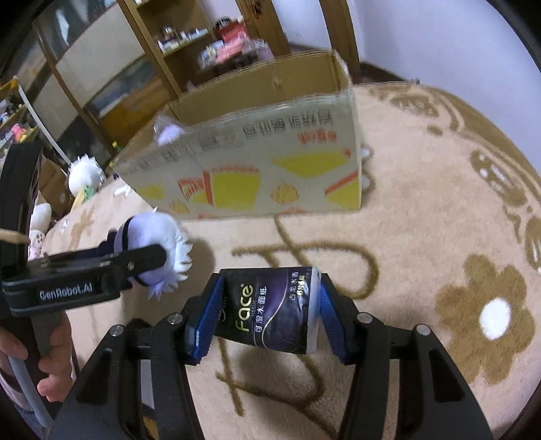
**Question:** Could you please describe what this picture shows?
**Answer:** A black gripper reaches towards a dark, shiny pack on a beige patterned carpet, with an open patterned box behind it and a hand holding another black gripper on the left.

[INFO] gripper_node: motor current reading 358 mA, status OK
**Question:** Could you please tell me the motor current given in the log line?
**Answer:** 358 mA

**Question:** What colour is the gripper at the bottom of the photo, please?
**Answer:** Black

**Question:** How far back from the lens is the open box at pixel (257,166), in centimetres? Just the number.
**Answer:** 15.0

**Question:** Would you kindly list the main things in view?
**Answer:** Two black grippers, a hand, a dark shiny pack, a white crinkly pack, an open box, a patterned carpet

